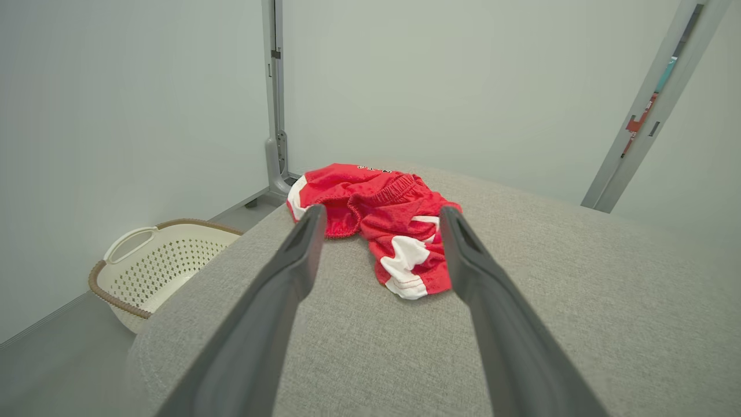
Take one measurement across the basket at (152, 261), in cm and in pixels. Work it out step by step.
Physical size ~ 24.3 cm
Edge pixels: (108, 303), (197, 219)
Size in pixels = sqrt((197 - 108)**2 + (303 - 219)**2) = 122 px
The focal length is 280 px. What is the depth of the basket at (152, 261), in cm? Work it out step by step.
Depth = focal length * physical size / size in pixels = 280 * 24.3 / 122 = 55.8 cm
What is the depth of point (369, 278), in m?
0.28
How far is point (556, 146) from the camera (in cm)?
71.6
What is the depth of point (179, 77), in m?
0.59
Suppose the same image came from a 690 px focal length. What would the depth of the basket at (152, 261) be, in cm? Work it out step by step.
Depth = focal length * physical size / size in pixels = 690 * 24.3 / 122 = 137.4 cm
